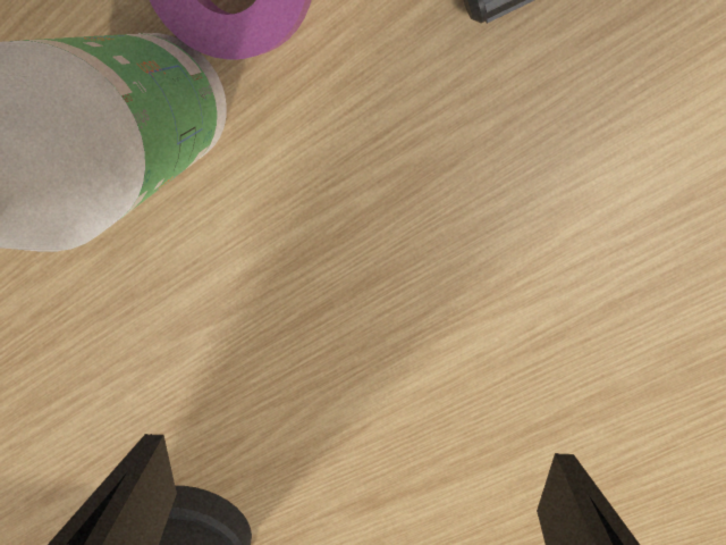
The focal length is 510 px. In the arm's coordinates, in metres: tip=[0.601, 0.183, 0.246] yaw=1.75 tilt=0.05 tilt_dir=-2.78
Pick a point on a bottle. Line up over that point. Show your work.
Bottle: at (96, 131)
Going straight down, the gripper lands at: (372, 204)
Gap right in the image ~ -0.072 m
Gap up in the image ~ 0.053 m
Image right, in the arm's axes = (cos(yaw), sin(yaw)) = (cos(1.75), sin(1.75)) = (-0.178, 0.984)
Image up, in the arm's axes = (-sin(yaw), cos(yaw)) = (-0.984, -0.178)
Move = gap right * image right + gap up * image up = -0.072 * (-0.178, 0.984) + 0.053 * (-0.984, -0.178) = (-0.039, -0.080) m
New position = tip + move = (0.601, 0.183) + (-0.039, -0.080) = (0.562, 0.103) m
Distance to move = sqrt((-0.039)**2 + (-0.080)**2) = 0.089 m
Lined up already (within 0.02 m)? 0.089 >= 0.02, so no
